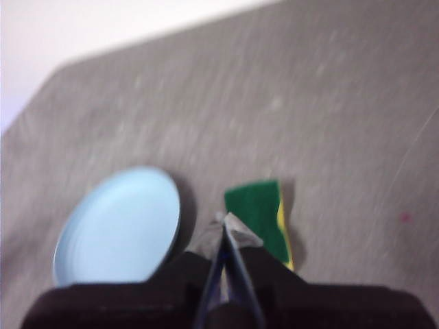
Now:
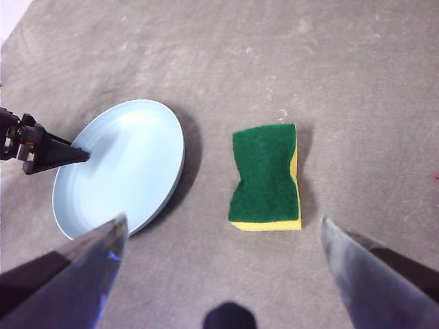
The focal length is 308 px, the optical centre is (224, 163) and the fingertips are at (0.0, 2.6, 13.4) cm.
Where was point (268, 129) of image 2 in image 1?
[255, 186]
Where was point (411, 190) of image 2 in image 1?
[385, 231]
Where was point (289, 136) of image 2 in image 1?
[274, 190]
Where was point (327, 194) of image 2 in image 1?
[314, 239]
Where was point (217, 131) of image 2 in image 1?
[210, 192]
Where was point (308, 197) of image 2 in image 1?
[297, 243]
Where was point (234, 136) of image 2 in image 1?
[226, 194]
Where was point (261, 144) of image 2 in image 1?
[250, 199]
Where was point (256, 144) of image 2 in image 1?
[245, 199]
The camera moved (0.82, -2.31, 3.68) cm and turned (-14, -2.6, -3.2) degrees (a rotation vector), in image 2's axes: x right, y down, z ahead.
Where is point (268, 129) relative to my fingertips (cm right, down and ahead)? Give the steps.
Same point in image 1: (255, 186)
Lens distortion: small
Corrected for the turn = (255, 186) rotated by (14, 2.6, 3.2) degrees = (270, 112)
Shift in y = 112 − 129 = -17 px
Pixels from centre = 112 − 163 = -51 px
Depth = (focal length × move down − pixels from centre × move ahead) ÷ shift = (308 × (-2.31) − (-51) × 3.68) ÷ (-17) = (-711.48 − (-187.68)) ÷ (-17) = -523.8 ÷ (-17) = 30.8 cm
Right of the camera = (x − centre x) × depth ÷ focal length = (268 − 224) × 30.8 ÷ 308 = 4.4 cm
Down from the camera = (y − centre y) × depth ÷ focal length = (129 − 163) × 30.8 ÷ 308 = -3.4 cm
Offset = (right, down, depth) − fingertips = (4.4, -3.4, 30.8) − (0.0, 2.6, 13.4) = (4.4, -6.0, 17.4) cm
Between the fingers? no
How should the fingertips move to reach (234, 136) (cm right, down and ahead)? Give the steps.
Same point in image 1: (226, 194)
Lens distortion: small
Corrected for the turn = (226, 194) rotated by (14, 2.6, 3.2) degrees = (240, 119)
Shift in y = 119 − 136 = -17 px
Pixels from centre = 119 − 163 = -44 px
Depth = (focal length × move down − pixels from centre × move ahead) ÷ shift = (308 × (-2.31) − (-44) × 3.68) ÷ (-17) = (-711.48 − (-161.92)) ÷ (-17) = -549.56 ÷ (-17) = 32.3 cm
Right of the camera = (x − centre x) × depth ÷ focal length = (234 − 224) × 32.3 ÷ 308 = 1.0 cm
Down from the camera = (y − centre y) × depth ÷ focal length = (136 − 163) × 32.3 ÷ 308 = -2.8 cm
Offset = (right, down, depth) − fingertips = (1.0, -2.8, 32.3) − (0.0, 2.6, 13.4) = (1.0, -5.4, 18.9) cm
Between the fingers? no
